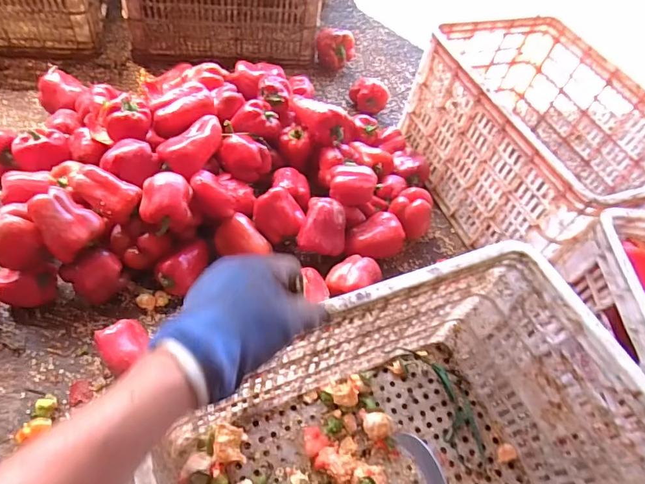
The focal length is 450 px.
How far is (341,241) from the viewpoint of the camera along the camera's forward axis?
2.702 feet

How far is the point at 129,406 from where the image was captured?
25.3 cm

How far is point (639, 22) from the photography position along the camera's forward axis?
6.517 feet

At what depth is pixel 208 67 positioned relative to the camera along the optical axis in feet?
3.124

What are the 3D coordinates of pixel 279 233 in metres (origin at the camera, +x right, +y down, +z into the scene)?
(-0.081, -0.015, 0.819)

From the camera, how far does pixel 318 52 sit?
120.2cm

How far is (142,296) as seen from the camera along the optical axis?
2.460ft

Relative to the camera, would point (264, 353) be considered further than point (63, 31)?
No

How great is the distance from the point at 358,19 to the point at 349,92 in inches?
16.13

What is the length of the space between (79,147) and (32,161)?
3.51 inches

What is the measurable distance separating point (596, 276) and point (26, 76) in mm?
1292

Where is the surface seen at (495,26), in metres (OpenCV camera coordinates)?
(0.363, -0.455, 0.959)

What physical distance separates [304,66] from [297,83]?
184 mm

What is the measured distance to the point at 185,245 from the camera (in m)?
0.792

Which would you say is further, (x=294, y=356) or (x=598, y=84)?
(x=598, y=84)

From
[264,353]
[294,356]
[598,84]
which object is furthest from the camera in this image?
[598,84]

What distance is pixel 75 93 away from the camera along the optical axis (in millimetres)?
940

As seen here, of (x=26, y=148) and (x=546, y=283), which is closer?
(x=546, y=283)

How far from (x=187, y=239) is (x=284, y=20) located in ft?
2.202

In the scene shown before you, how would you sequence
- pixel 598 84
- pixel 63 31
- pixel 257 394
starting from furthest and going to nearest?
pixel 63 31 → pixel 598 84 → pixel 257 394

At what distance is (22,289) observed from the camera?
70.3 centimetres

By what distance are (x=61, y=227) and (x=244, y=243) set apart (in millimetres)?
286

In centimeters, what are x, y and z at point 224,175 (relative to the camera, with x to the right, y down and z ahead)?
(-19.0, -12.9, 85.3)
